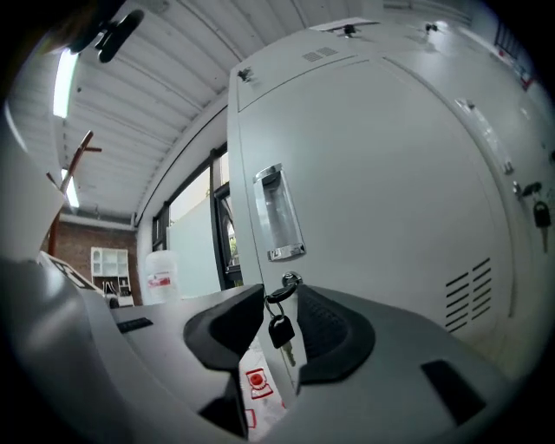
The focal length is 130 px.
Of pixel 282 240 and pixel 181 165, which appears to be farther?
pixel 181 165

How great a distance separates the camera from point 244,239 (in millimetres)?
157

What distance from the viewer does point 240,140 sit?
0.629 feet

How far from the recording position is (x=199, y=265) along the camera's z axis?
1383mm

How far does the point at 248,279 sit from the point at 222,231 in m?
1.20

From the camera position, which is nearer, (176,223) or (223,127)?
(223,127)

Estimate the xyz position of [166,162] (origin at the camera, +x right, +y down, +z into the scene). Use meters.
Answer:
(-1.667, -0.883, 1.474)

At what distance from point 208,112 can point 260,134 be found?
1.60 m

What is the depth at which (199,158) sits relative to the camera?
157.1cm

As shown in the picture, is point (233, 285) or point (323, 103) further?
point (233, 285)

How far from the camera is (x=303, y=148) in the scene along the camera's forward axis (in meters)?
0.14

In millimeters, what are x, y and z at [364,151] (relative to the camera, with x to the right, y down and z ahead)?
(81, -69, 105)

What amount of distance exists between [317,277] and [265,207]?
0.09 metres

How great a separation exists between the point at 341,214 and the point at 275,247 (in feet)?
0.24

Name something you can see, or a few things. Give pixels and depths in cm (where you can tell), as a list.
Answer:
- lock [290,279]: 12.1 cm
- key [282,295]
- recessed handle [280,212]: 13.7 cm
- locker door [390,200]: 9.1 cm

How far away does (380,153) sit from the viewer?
0.321 ft

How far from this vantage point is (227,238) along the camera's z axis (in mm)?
1245

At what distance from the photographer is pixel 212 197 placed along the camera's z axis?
128.7 cm
